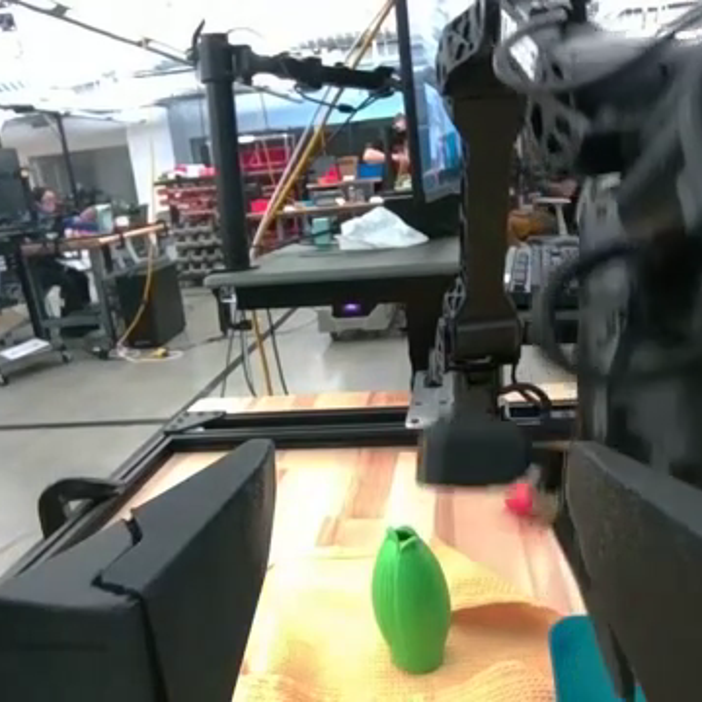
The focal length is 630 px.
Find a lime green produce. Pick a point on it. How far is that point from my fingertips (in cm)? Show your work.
Where the fingertips would meet: at (424, 468), depth ≈ 11.0 cm
Lime green produce: at (408, 597), depth ≈ 38.2 cm
Ahead = object depth - fingertip depth = 38.2 - 11.0 = 27.2 cm
Right of the fingertips ≈ 1.6 cm
Down from the fingertips ≈ 12.6 cm
Straight-line distance = √(ahead² + right² + down²) = √(27.2² + 1.6² + 12.6²) = 30.0 cm
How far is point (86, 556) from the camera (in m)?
0.065
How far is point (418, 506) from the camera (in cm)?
59.4
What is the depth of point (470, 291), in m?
0.592
